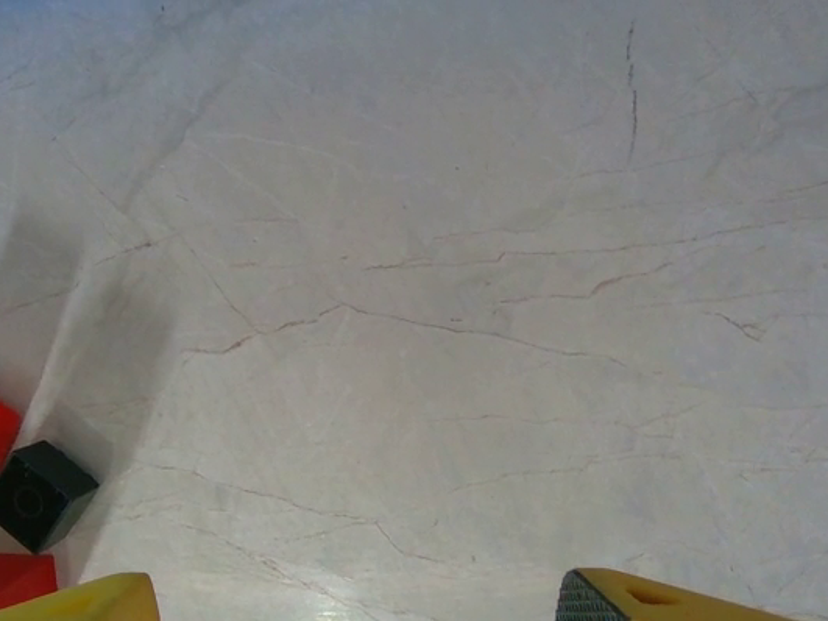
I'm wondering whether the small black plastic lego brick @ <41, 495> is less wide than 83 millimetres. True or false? true
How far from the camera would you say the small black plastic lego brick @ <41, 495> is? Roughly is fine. 243 millimetres
